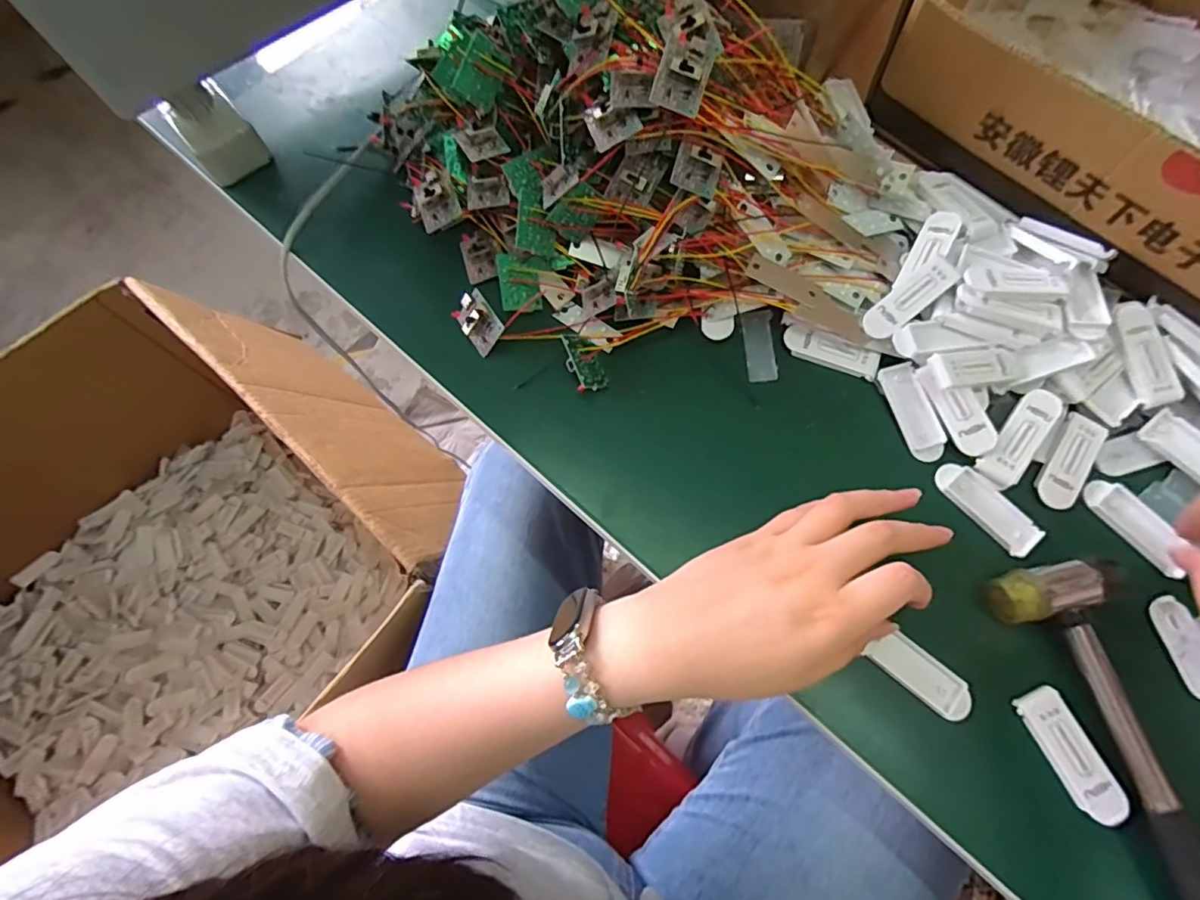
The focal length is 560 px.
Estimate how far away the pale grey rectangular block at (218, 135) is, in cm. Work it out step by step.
Endpoints: (188, 88), (247, 177)
Real size ~ 7.5 cm
Size in pixels = sqrt((247 - 188)**2 + (177 - 88)**2) = 107 px
Depth = focal length * real size / size in pixels = 560 * 7.5 / 107 = 39.3 cm
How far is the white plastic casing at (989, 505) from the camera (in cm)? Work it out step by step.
Endpoints: (941, 465), (1033, 549)
Real size ~ 6.8 cm
Size in pixels = sqrt((1033 - 941)**2 + (549 - 465)**2) = 125 px
Depth = focal length * real size / size in pixels = 560 * 6.8 / 125 = 30.5 cm
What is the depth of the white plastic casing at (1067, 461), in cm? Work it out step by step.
Endpoints: (1091, 419), (1047, 507)
Real size ~ 5.4 cm
Size in pixels = sqrt((1091 - 1047)**2 + (507 - 419)**2) = 98 px
Depth = focal length * real size / size in pixels = 560 * 5.4 / 98 = 30.9 cm
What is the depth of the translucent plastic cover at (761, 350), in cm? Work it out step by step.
Endpoints: (755, 311), (763, 383)
Real size ~ 4.4 cm
Size in pixels = sqrt((763 - 755)**2 + (383 - 311)**2) = 72 px
Depth = focal length * real size / size in pixels = 560 * 4.4 / 72 = 34.2 cm
